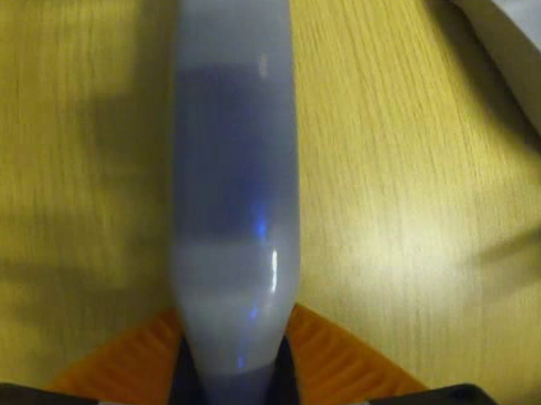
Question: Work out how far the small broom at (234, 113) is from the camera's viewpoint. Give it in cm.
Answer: ~10.5 cm.

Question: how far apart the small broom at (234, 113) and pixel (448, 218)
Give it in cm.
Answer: ~11.5 cm.

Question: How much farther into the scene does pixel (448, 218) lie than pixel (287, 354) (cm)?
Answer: ~5.6 cm.

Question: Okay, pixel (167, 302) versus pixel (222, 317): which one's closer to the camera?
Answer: Pixel (222, 317).

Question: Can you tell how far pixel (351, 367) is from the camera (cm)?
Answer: ~10.5 cm.

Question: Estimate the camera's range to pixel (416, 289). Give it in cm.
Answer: ~17.0 cm.

